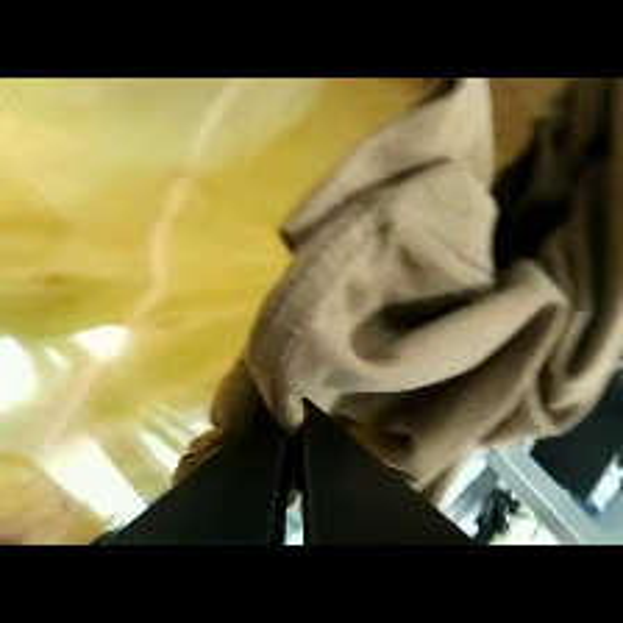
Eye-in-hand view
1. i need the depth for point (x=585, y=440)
Approx. 63.7 cm
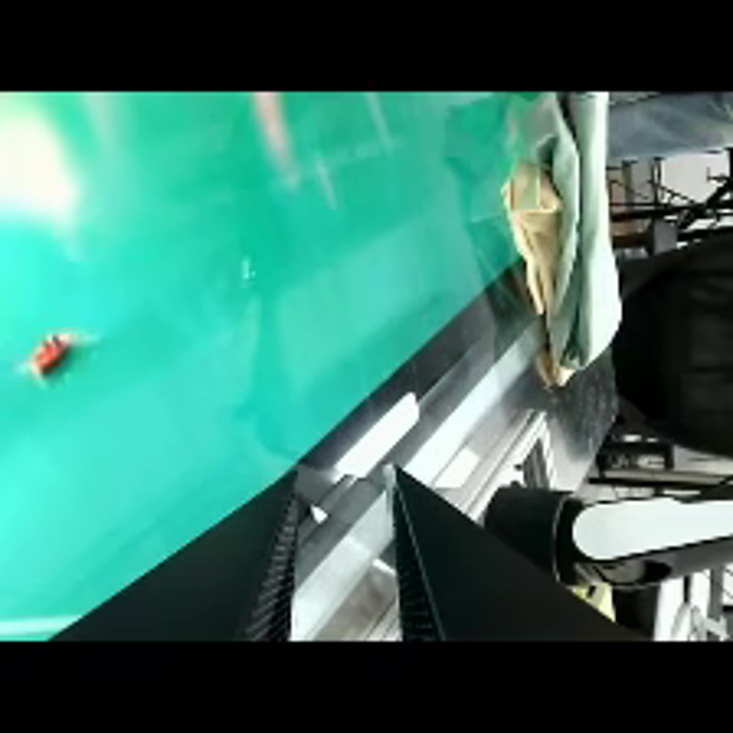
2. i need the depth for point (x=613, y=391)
Approx. 123.0 cm
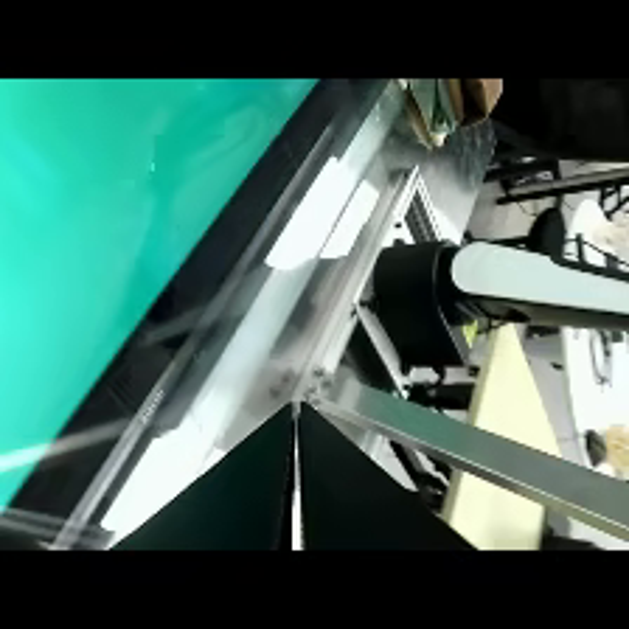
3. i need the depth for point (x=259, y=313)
Approx. 59.6 cm
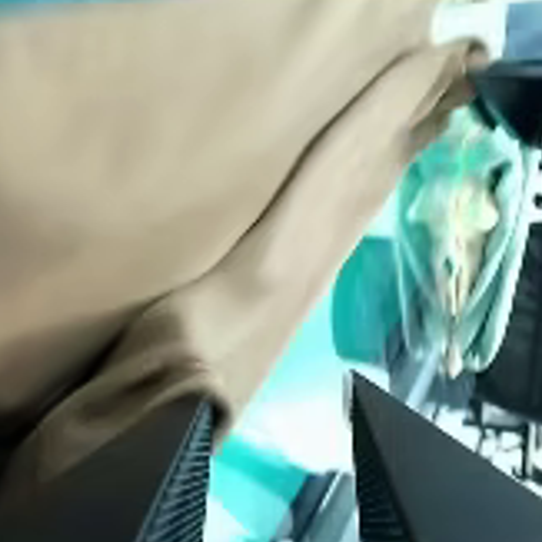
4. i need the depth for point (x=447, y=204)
Approx. 91.1 cm
